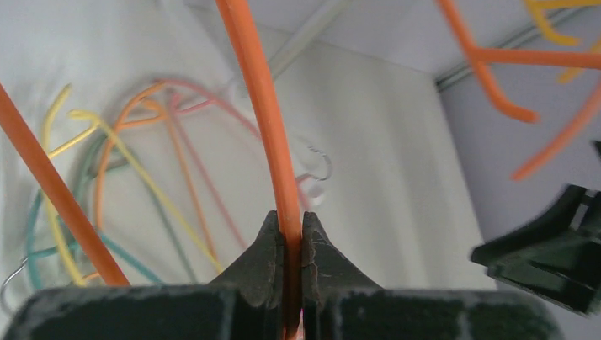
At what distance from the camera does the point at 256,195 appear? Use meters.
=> 0.506 m or so.
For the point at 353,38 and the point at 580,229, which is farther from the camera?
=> Farther: the point at 353,38
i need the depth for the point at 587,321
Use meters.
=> About 0.690 m from the camera.
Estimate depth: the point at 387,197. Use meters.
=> I'd say 0.661 m.
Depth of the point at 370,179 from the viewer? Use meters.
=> Estimated at 0.650 m.
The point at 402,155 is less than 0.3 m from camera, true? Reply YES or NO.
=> NO
